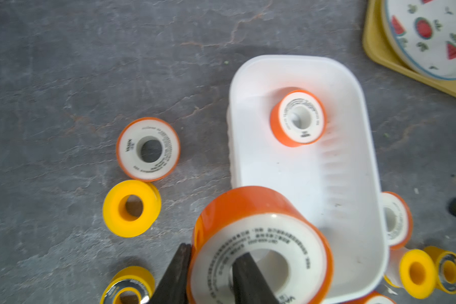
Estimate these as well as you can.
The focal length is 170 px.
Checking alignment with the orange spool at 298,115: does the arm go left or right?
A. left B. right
B.
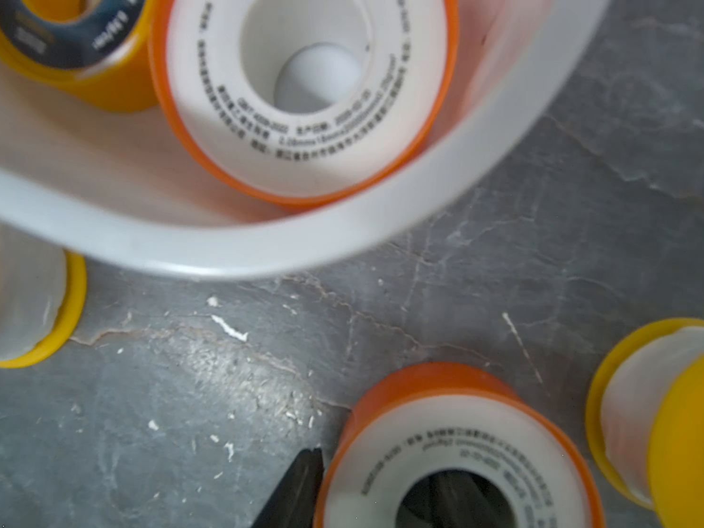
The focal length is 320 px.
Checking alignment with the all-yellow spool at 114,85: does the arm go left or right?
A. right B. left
B.
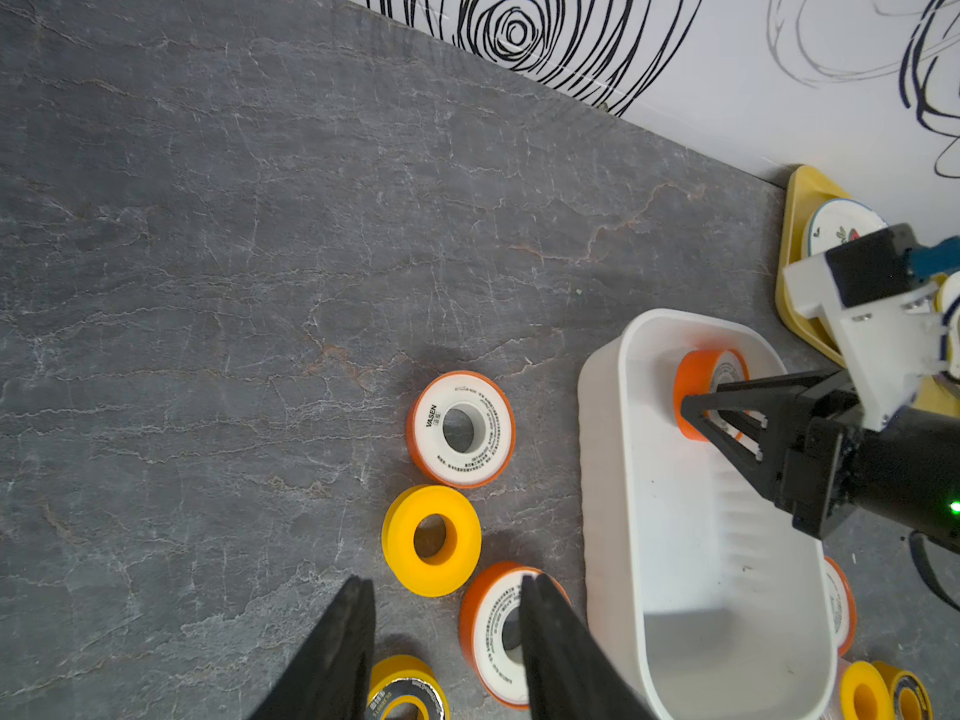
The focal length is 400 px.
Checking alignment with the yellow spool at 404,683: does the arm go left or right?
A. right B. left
B.
